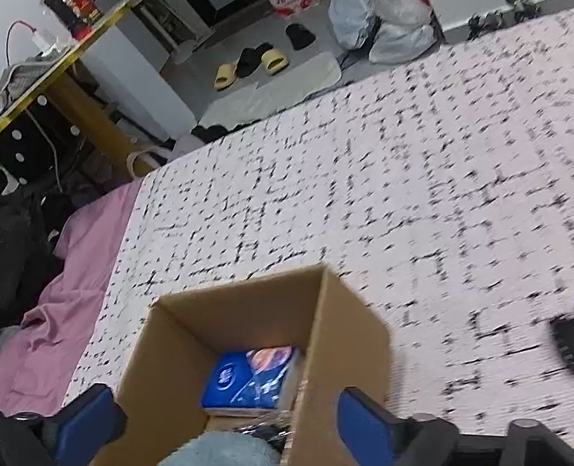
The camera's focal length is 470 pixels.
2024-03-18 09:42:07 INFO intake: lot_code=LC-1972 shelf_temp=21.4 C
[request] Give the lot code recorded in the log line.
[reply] LC-1972
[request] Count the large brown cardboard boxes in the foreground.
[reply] There is one large brown cardboard box.
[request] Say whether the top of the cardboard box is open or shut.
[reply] Open
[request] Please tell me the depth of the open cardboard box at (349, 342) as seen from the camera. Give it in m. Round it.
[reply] 0.25 m.
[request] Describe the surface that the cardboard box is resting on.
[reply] It is resting on a white surface covered in a small, repeating purple and yellow pattern.
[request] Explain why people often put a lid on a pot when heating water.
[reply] A lid traps heat and steam, so the water boils sooner and uses less energy.
